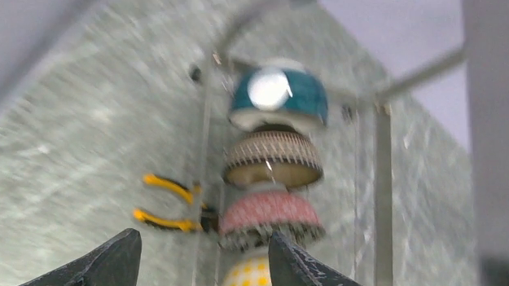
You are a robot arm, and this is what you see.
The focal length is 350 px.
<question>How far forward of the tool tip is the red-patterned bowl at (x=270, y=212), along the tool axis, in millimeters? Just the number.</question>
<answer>120</answer>
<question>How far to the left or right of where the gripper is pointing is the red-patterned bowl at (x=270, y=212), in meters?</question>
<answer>0.055 to the right</answer>
